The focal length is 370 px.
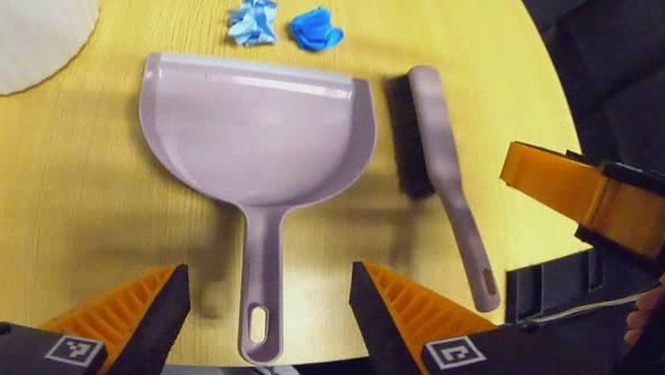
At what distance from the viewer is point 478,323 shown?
105 millimetres

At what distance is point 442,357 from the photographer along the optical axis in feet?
0.268

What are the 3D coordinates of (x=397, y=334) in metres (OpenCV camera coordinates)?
(0.021, 0.051, 0.101)

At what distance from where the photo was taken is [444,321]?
0.105m

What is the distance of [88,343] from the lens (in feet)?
0.233

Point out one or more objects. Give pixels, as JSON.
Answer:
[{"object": "matching small broom", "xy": [440, 164]}, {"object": "lilac dustpan", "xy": [255, 130]}]

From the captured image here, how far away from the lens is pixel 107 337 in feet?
0.269

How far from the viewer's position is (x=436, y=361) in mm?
80

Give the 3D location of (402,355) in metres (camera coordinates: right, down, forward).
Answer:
(0.022, 0.055, 0.093)

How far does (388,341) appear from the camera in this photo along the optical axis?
0.104 m

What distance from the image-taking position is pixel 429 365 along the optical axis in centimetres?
8.0
